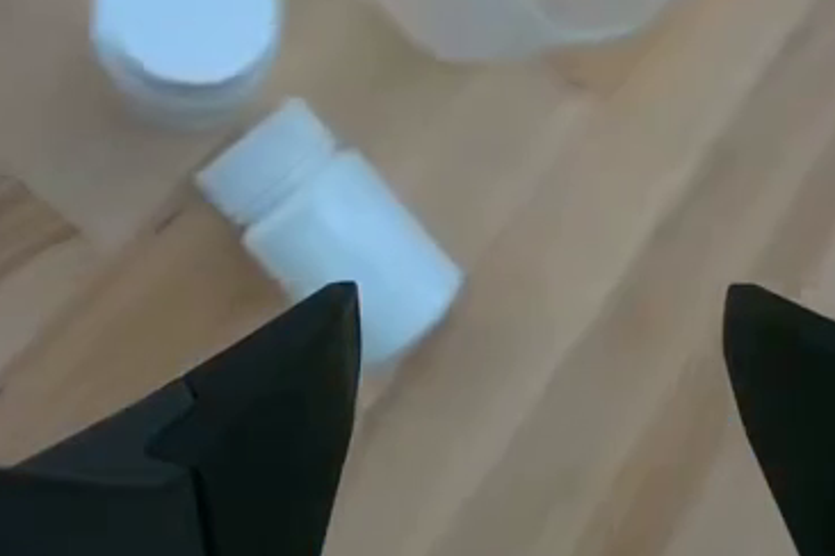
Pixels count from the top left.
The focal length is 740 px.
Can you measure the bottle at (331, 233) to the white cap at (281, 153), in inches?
Roughly 1.0 inches.
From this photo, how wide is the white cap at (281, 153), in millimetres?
It's about 18 millimetres across.
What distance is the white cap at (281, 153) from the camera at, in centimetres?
18.9 centimetres, roughly.
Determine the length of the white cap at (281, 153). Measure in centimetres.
Roughly 3.8 centimetres at its longest.
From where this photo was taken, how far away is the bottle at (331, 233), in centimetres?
About 19.4 centimetres from the camera.
